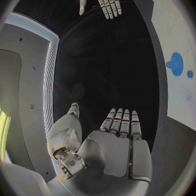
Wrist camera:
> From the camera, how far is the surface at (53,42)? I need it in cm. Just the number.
104.9
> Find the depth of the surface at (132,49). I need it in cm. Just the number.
48.4
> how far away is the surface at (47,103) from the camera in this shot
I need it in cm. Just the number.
104.4
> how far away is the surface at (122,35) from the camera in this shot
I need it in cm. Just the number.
51.6
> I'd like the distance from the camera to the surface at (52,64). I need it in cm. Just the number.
108.9
